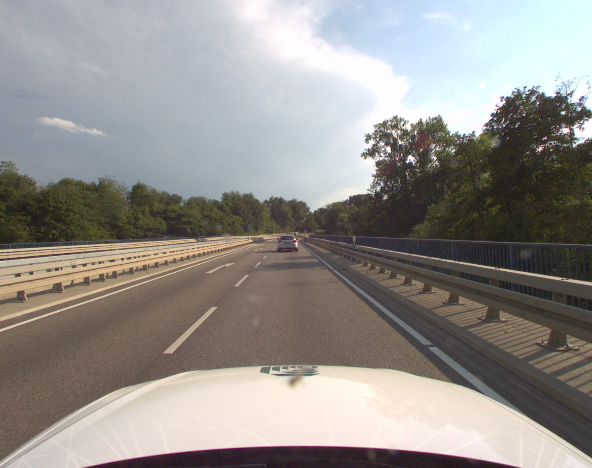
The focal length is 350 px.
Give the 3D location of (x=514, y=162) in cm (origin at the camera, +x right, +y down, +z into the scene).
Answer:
(1547, -502, 2557)

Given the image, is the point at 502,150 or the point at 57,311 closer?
the point at 57,311

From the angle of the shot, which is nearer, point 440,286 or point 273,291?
point 440,286

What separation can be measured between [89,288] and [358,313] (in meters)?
7.50

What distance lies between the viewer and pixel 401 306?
7.29 m

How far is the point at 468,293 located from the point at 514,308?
1.17 metres

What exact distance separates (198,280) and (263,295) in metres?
3.79

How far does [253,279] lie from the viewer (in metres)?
11.7

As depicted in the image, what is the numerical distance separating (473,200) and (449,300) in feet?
70.6

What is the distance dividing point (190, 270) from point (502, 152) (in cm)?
2290

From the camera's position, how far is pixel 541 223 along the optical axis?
22.5m

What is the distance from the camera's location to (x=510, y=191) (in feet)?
91.9

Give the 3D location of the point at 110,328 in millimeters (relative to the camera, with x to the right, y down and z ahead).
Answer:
(-3083, 1552, 5784)

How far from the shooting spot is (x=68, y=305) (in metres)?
7.64

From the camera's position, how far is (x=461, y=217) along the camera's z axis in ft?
106

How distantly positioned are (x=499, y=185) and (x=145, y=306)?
1043 inches

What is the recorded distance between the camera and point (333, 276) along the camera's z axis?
12325 millimetres

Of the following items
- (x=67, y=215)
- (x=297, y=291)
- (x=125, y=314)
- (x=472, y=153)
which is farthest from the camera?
(x=67, y=215)

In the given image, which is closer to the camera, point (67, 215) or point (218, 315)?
point (218, 315)

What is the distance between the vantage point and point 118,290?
9.87 m

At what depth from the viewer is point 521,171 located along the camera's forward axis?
2521 centimetres

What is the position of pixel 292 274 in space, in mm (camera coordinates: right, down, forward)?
(-132, 1459, 13029)

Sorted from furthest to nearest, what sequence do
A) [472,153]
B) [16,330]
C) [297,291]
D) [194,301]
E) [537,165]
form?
[472,153], [537,165], [297,291], [194,301], [16,330]
